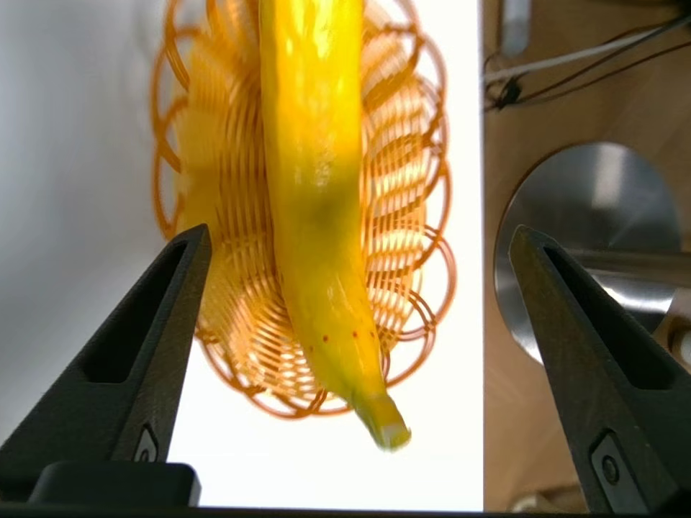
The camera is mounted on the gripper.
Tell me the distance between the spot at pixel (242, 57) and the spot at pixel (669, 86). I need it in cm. 138.4cm
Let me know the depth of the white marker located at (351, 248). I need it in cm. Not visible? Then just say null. null
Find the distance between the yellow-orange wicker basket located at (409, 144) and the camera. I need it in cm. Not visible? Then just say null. 20.6cm
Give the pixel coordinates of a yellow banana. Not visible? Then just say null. (315, 208)
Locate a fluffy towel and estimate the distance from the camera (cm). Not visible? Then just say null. null
